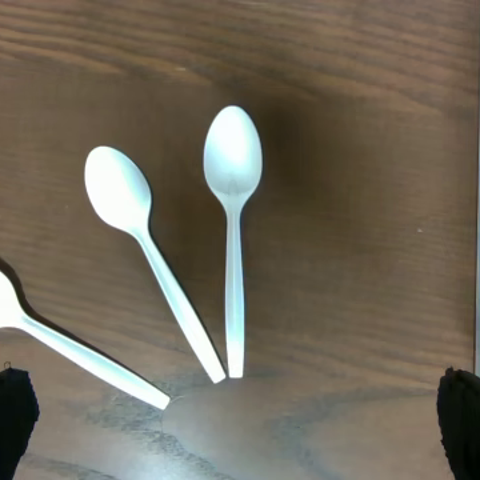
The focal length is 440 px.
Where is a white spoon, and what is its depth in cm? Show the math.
Pixel: (232, 144)
Edge pixels: (233, 107), (233, 376)
Apparent size = 376 - 107 = 269 px
True size ≈ 17.0 cm
Depth = focal length × true size / apparent size = 440 × 17.0 / 269 = 27.8 cm
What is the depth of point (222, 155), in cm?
27.8
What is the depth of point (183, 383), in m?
0.26
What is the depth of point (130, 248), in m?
0.27
